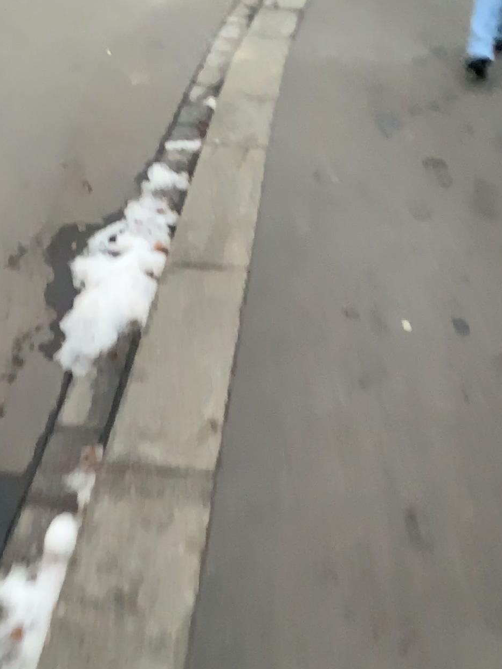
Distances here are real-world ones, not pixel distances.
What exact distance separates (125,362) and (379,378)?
655 millimetres

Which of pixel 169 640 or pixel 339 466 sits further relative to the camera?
pixel 339 466

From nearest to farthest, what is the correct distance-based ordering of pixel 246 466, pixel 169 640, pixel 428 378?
pixel 169 640
pixel 246 466
pixel 428 378

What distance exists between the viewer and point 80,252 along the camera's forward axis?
2.59 metres

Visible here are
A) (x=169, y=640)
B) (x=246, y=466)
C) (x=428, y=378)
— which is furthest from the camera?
(x=428, y=378)

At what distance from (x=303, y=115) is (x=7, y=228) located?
1.30m

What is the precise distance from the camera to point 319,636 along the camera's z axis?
147 cm

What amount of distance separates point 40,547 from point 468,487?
2.87ft

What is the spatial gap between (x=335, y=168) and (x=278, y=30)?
1.76 metres

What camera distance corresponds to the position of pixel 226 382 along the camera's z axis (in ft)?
6.62

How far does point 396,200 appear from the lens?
2.78 meters

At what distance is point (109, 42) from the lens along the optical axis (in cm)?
416

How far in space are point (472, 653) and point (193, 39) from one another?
11.7 feet

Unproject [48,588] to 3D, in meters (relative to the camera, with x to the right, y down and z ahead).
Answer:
(-0.38, 0.48, 1.64)

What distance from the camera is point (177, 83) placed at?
380cm

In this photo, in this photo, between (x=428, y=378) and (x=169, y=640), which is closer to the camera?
(x=169, y=640)

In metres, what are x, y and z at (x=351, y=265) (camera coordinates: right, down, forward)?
(0.29, -0.20, 2.44)

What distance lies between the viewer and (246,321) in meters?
2.21

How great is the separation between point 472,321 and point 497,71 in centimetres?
213

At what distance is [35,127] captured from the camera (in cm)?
332

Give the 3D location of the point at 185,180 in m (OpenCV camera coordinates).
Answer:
(-0.23, -0.54, 2.97)

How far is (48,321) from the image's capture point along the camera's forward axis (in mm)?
2309
